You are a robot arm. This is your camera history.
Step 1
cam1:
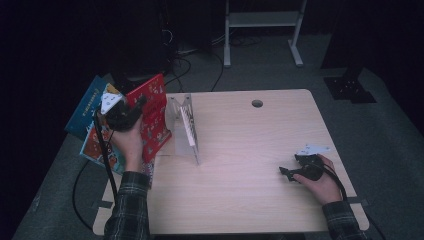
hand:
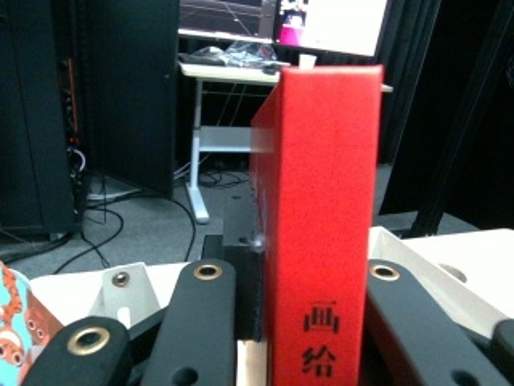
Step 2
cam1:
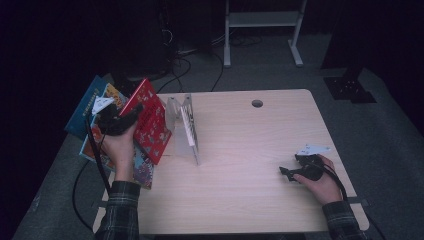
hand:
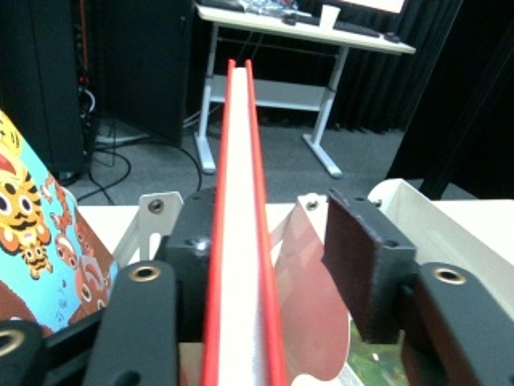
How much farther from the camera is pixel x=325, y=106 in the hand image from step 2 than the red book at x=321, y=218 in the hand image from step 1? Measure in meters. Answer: 2.09 metres
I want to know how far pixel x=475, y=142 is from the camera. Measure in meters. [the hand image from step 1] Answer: 1.58 metres
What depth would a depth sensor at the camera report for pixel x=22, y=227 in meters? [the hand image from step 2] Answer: 0.12 metres
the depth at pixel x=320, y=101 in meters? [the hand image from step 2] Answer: 2.20 metres
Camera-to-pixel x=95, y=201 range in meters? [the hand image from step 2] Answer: 1.46 metres
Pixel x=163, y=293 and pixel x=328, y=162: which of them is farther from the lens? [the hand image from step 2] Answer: pixel x=328, y=162
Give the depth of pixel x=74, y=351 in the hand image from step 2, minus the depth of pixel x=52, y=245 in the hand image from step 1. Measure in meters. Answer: -1.42 metres
